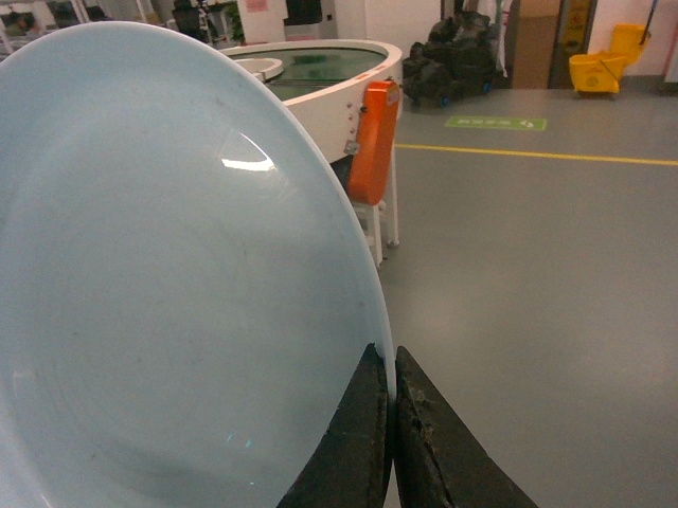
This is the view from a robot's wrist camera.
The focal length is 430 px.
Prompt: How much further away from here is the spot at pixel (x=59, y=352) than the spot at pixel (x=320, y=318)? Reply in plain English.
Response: The spot at pixel (x=59, y=352) is farther from the camera than the spot at pixel (x=320, y=318) by 3.7 cm.

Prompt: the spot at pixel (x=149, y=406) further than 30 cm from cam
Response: no

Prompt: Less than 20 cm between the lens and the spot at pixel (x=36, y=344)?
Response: yes

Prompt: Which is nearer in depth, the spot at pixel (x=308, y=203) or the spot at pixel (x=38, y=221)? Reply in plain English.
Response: Of the spot at pixel (x=308, y=203) and the spot at pixel (x=38, y=221), the one in front from the camera's view is the spot at pixel (x=308, y=203).

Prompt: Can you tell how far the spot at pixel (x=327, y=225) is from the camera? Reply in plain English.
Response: The spot at pixel (x=327, y=225) sits 10.4 cm from the camera.

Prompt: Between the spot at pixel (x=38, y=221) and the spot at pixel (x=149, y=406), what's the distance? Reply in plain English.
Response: Measured in 3D, the distance from the spot at pixel (x=38, y=221) to the spot at pixel (x=149, y=406) is 7.4 cm.

